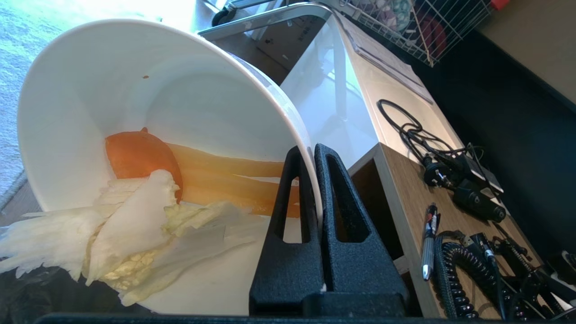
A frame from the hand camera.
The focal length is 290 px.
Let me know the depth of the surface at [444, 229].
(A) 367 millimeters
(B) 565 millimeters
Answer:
(A) 367 millimeters
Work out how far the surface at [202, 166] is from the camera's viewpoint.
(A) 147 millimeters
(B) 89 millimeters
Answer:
(A) 147 millimeters
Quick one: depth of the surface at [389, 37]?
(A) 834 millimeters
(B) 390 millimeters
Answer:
(A) 834 millimeters
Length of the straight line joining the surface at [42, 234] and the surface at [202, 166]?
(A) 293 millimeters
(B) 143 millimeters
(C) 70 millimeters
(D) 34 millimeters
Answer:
(C) 70 millimeters
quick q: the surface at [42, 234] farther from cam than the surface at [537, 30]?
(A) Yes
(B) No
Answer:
(B) No
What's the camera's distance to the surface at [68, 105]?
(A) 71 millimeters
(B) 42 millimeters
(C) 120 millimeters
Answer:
(C) 120 millimeters
